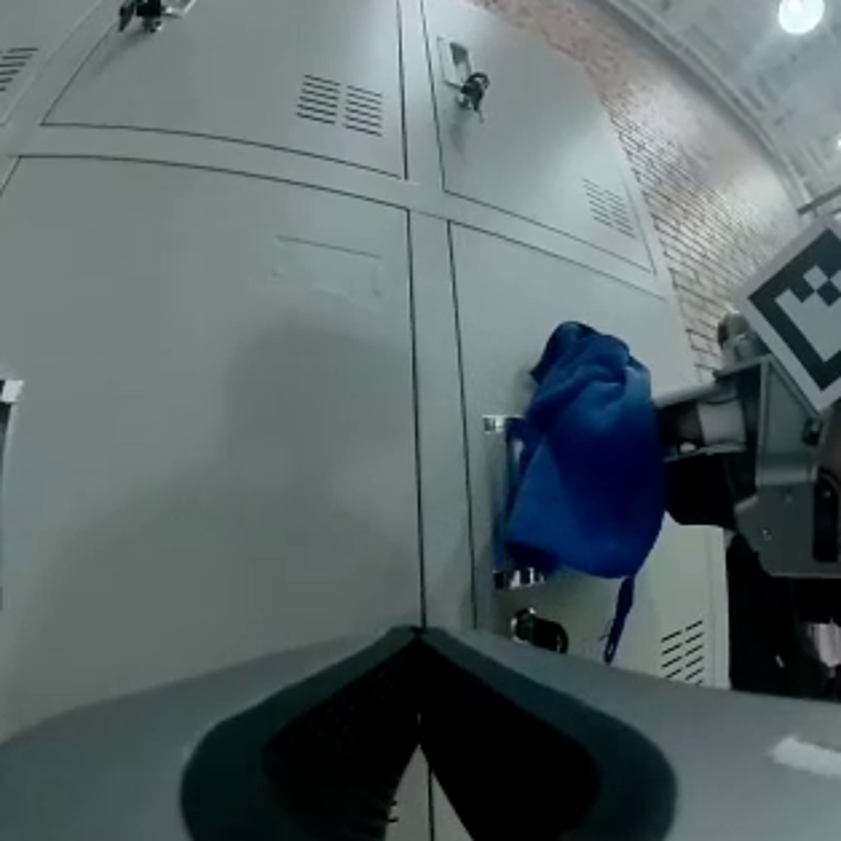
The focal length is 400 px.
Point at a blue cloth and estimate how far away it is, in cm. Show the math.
Location: (587, 507)
Edge pixels: (515, 483), (661, 498)
Size in pixels = sqrt((661 - 515)^2 + (498 - 483)^2) = 147 px
Real size: about 7.6 cm
Depth = focal length * real size / size in pixels = 400 * 7.6 / 147 = 20.7 cm
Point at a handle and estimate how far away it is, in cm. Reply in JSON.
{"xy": [499, 424], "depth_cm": 25.1}
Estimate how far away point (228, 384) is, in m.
0.189
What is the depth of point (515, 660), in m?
0.085
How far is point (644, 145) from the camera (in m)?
1.867
